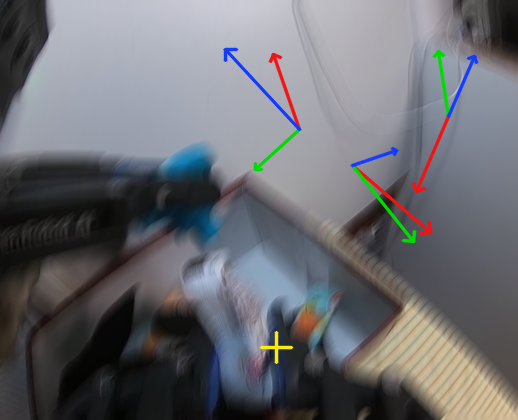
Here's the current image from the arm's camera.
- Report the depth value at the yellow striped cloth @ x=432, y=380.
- Looking through the camera, the yellow striped cloth @ x=432, y=380 is about 149 mm away.
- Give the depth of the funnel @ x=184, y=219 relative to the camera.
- In camera coordinates, the funnel @ x=184, y=219 has a depth of 130 mm.
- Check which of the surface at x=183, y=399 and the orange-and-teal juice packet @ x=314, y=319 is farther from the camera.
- Checking the surface at x=183, y=399 against the orange-and-teal juice packet @ x=314, y=319, the farther from the camera turns out to be the orange-and-teal juice packet @ x=314, y=319.
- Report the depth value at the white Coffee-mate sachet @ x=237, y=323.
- Looking through the camera, the white Coffee-mate sachet @ x=237, y=323 is about 81 mm away.
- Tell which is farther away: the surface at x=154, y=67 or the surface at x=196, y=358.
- Depth comparison of the surface at x=154, y=67 and the surface at x=196, y=358: the farther is the surface at x=154, y=67.
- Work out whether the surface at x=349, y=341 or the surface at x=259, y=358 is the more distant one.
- Between the surface at x=349, y=341 and the surface at x=259, y=358, the greater distance from the camera belongs to the surface at x=349, y=341.
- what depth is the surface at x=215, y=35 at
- Measured from the camera, the surface at x=215, y=35 is 181 mm away.
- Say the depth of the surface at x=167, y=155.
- The distance from the camera to the surface at x=167, y=155 is 214 mm.
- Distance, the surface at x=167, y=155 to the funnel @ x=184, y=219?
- As the crow flies, the surface at x=167, y=155 to the funnel @ x=184, y=219 is 109 mm.
